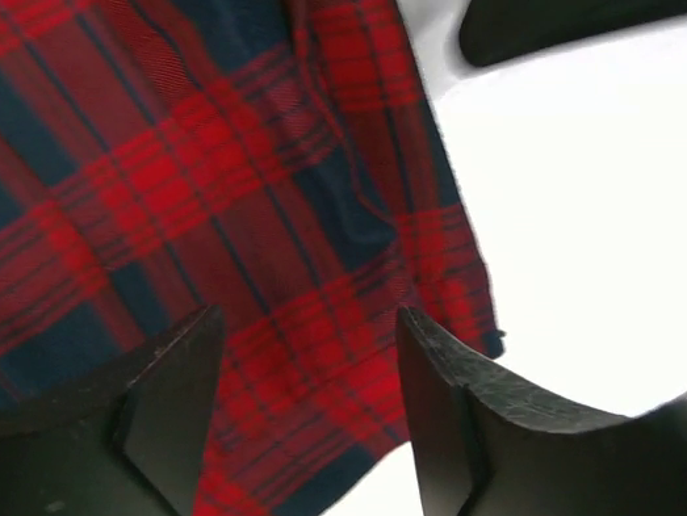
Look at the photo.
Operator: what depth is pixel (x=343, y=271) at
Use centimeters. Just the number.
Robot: 20.1
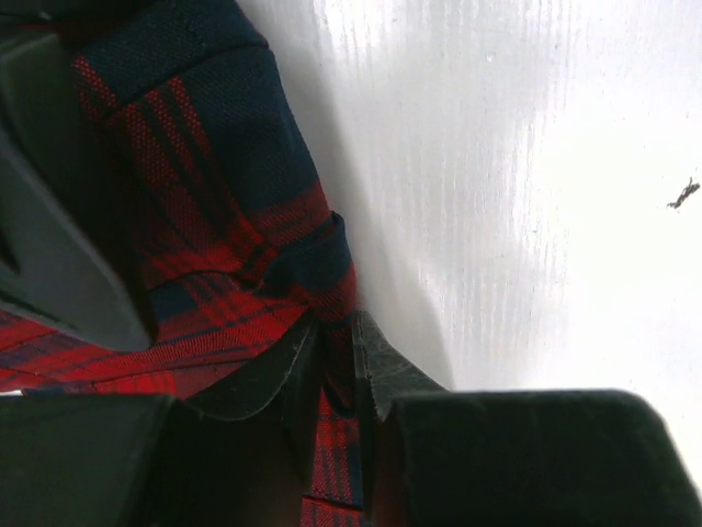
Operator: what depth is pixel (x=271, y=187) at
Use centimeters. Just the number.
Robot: 14.9
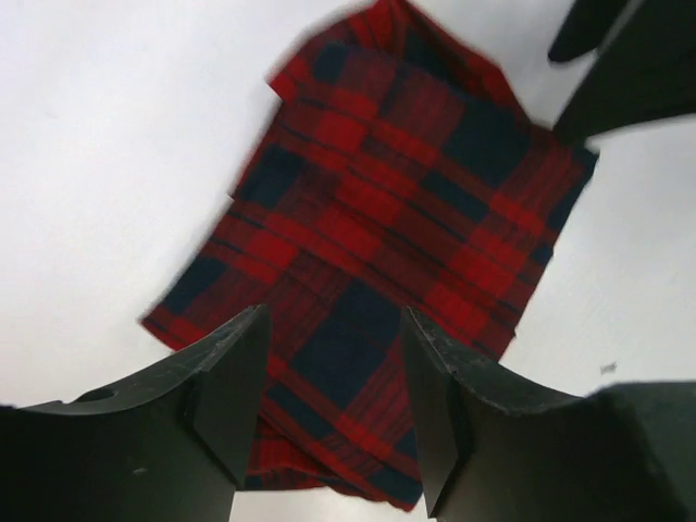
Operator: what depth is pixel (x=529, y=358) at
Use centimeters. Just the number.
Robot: 29.9
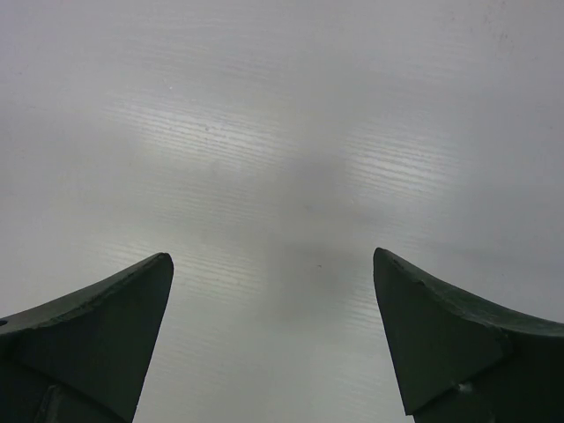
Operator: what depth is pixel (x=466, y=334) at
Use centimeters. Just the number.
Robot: 7.4
